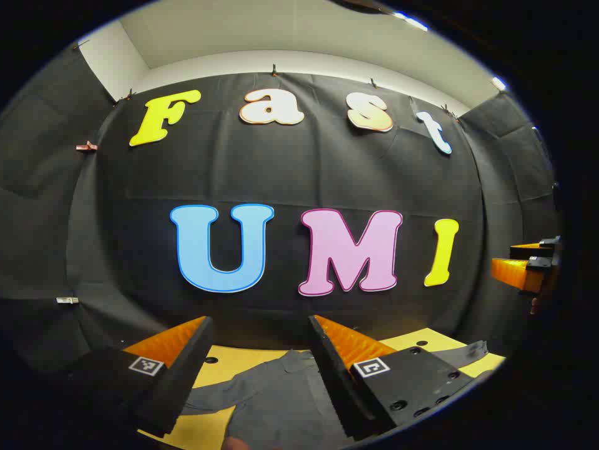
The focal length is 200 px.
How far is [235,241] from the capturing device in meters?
0.583

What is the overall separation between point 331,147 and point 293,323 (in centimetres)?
71.6

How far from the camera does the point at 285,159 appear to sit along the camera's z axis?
0.630 m

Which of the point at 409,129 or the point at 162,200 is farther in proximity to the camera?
the point at 409,129

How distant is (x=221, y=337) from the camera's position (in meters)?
0.625

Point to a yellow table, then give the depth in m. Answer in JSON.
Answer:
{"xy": [237, 362], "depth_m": 0.539}

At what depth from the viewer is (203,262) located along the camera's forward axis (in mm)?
560

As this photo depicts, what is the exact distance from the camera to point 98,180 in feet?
1.562

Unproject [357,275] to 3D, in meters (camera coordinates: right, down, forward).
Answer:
(0.198, 0.186, 0.631)

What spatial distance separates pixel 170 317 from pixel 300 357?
529mm

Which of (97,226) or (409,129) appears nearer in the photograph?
(97,226)

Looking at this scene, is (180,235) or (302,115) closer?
(180,235)

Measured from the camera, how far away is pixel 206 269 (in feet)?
1.839

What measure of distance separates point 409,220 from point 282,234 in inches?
18.54

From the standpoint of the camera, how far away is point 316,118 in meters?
0.663

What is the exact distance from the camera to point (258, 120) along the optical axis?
62.4cm

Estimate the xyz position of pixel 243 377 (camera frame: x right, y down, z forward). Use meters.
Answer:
(-0.150, 0.562, 0.450)

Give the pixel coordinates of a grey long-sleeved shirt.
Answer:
(272, 397)

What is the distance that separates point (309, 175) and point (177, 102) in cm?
65.8
